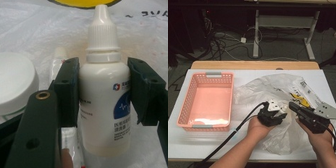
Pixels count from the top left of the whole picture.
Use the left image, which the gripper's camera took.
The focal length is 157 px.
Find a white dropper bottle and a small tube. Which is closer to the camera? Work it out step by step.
White dropper bottle: at (104, 106), depth ≈ 9.4 cm
Small tube: at (59, 56), depth ≈ 15.5 cm
Compare the depths: 9.4 < 15.5
Closer: white dropper bottle
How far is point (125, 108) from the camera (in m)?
0.10
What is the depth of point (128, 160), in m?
0.12
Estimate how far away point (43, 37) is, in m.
0.19
